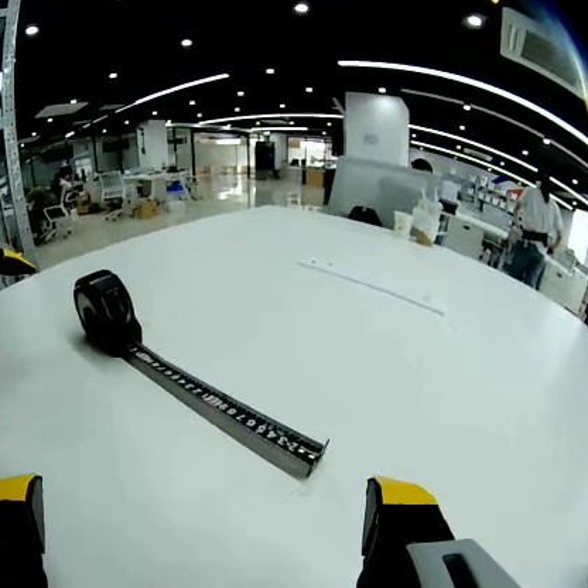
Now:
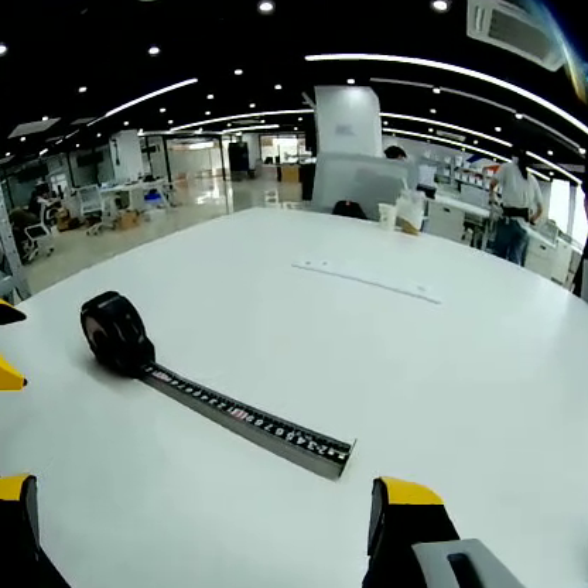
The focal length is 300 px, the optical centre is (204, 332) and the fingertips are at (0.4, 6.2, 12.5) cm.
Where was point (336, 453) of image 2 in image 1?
[306, 452]
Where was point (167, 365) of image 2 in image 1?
[152, 347]
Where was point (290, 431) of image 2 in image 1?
[262, 424]
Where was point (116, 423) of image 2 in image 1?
[97, 401]
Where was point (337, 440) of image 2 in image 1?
[309, 438]
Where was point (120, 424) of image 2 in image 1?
[101, 403]
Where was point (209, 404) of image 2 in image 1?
[186, 389]
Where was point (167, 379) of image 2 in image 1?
[149, 360]
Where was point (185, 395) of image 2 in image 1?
[165, 377]
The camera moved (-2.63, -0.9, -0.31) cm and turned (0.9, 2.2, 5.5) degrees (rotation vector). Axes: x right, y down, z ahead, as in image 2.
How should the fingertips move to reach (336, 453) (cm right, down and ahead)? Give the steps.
In image 1: (306, 452)
Lens distortion: too large to triangulate
Depth by eye ≈ 19.9 cm
Right of the camera ≈ 10.0 cm
Down from the camera ≈ 9.3 cm
Offset = (right, down, depth) - fingertips = (10.0, 9.3, 19.9) - (0.4, 6.2, 12.5) = (9.6, 3.1, 7.4) cm
Between the fingers? no
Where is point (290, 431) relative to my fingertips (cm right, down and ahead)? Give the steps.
In image 1: (262, 424)
Lens distortion: too large to triangulate
Depth by eye ≈ 22.8 cm
Right of the camera ≈ 7.0 cm
Down from the camera ≈ 8.1 cm
Offset = (right, down, depth) - fingertips = (7.0, 8.1, 22.8) - (0.4, 6.2, 12.5) = (6.6, 1.9, 10.3) cm
Between the fingers? no
